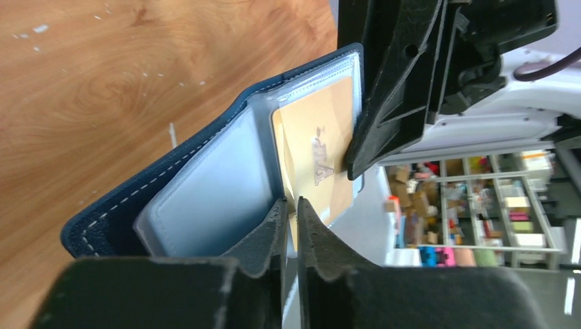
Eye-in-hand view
### For a narrow frame that holds only half the photo, right or left, which half should go in so the part of the card holder at (97, 234) is included?
left

### Which way should the gripper drift, right or left, to steer clear of the card holder at (97, 234)?
right

